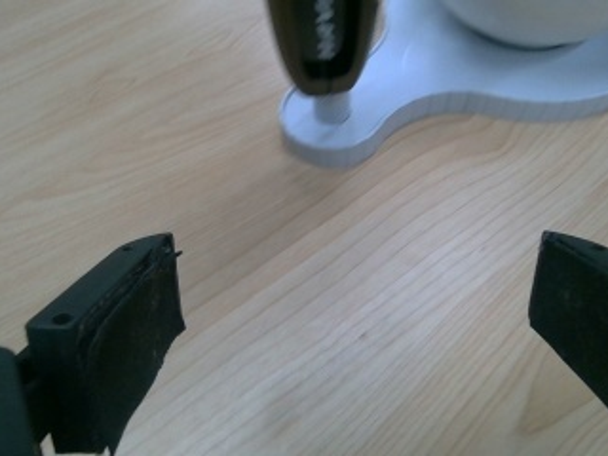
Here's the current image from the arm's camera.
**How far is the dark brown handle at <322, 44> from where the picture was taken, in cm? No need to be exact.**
17

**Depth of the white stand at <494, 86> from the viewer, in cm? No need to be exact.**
23

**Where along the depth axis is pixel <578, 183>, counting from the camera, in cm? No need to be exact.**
21

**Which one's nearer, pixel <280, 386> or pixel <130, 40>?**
pixel <280, 386>

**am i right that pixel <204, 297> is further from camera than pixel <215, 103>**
nope

